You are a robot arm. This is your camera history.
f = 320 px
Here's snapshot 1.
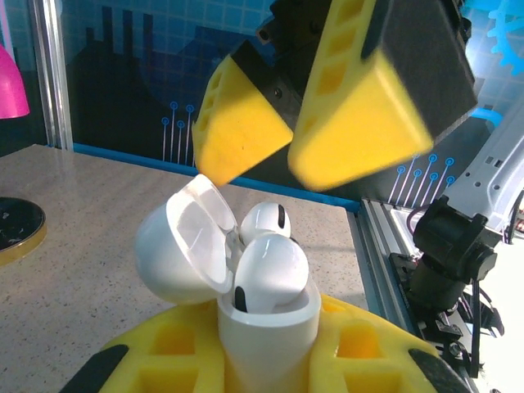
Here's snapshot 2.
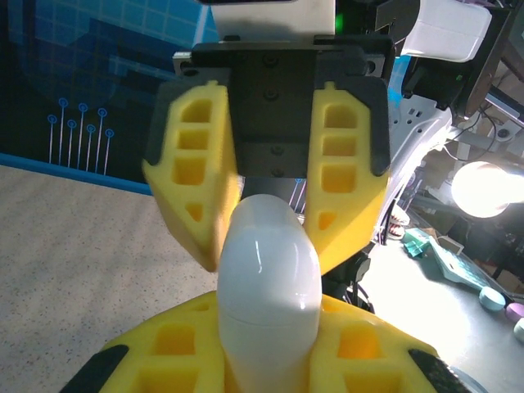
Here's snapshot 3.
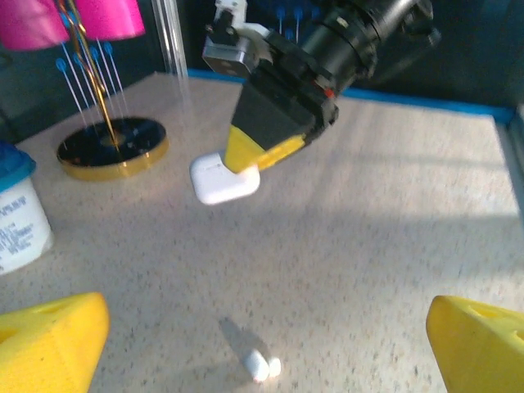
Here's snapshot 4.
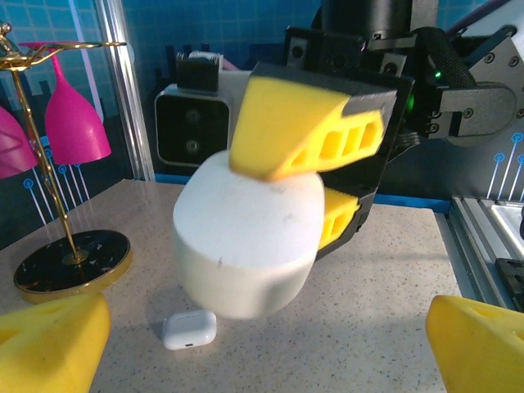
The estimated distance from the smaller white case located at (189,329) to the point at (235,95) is 26.7 centimeters.
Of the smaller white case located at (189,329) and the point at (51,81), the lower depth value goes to the smaller white case located at (189,329).
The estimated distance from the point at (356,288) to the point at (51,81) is 64.7 centimeters.
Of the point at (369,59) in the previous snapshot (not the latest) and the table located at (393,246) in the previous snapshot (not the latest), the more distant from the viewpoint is the table located at (393,246) in the previous snapshot (not the latest).
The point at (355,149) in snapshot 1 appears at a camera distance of 9.1 centimeters.
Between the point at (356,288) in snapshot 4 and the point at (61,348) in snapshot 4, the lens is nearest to the point at (61,348) in snapshot 4.
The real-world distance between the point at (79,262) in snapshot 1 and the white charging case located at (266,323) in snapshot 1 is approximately 43.0 centimeters.
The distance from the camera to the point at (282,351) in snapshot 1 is 6.1 centimeters.
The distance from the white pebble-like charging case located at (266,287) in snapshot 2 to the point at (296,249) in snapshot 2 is 1.1 centimeters.
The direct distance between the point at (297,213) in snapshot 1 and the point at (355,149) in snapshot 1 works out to 53.5 centimeters.
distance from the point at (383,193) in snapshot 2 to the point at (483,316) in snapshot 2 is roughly 69.6 centimeters
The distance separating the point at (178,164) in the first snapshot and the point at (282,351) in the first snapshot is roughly 73.3 centimeters.
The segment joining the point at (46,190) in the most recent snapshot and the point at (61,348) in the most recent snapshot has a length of 64.4 centimeters.
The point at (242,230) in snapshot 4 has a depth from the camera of 7.7 centimeters.
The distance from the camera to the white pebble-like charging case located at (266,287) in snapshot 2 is 5.7 centimeters.
